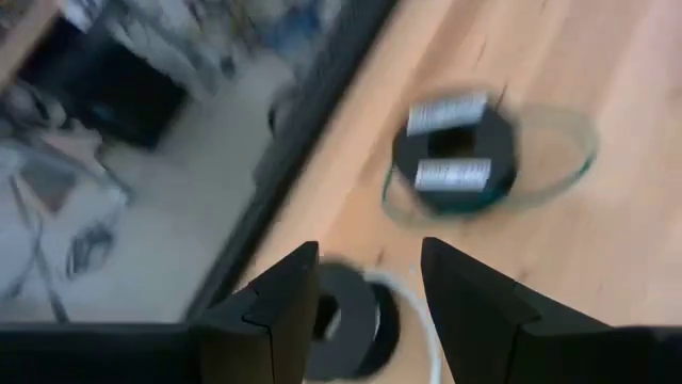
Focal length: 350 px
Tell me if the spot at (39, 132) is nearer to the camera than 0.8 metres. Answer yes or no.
No
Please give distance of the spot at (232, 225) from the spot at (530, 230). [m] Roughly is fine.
0.21
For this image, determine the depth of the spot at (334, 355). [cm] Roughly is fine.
18
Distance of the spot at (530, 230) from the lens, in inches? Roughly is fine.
7
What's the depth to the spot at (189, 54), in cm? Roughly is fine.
239
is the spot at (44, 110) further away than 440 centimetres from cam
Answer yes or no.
No
